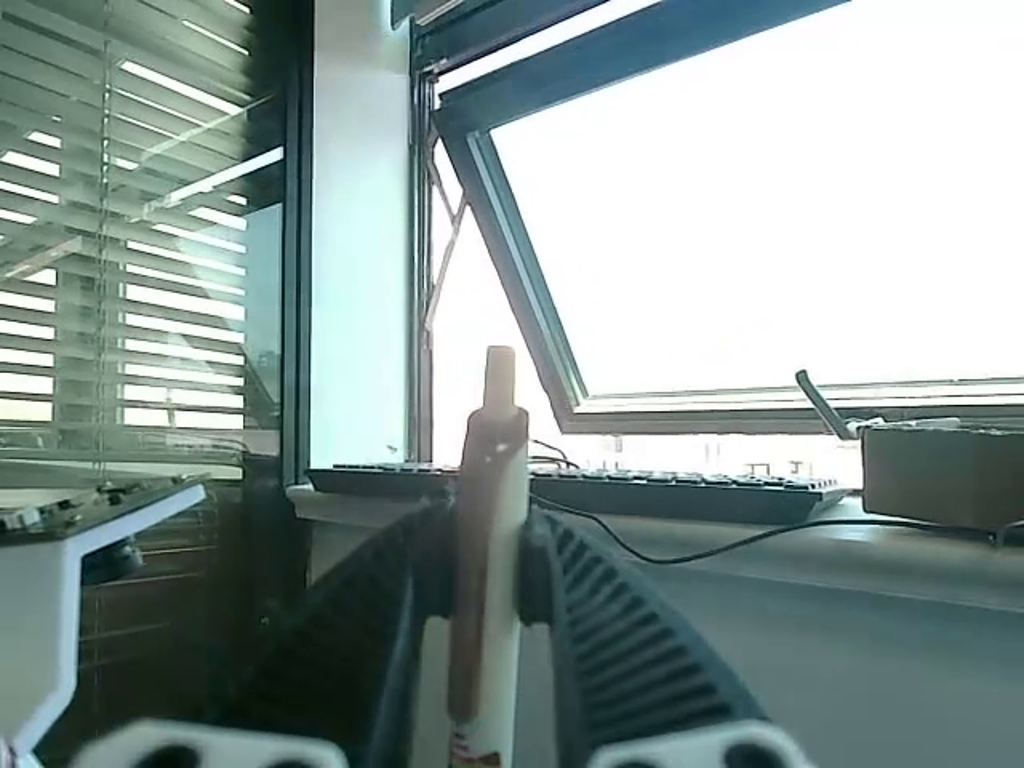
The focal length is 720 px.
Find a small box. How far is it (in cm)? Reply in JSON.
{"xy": [957, 476], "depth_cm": 36.0}
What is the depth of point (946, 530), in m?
0.365
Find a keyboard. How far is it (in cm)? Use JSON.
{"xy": [756, 500], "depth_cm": 41.5}
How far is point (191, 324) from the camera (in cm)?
69.3
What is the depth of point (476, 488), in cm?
12.0
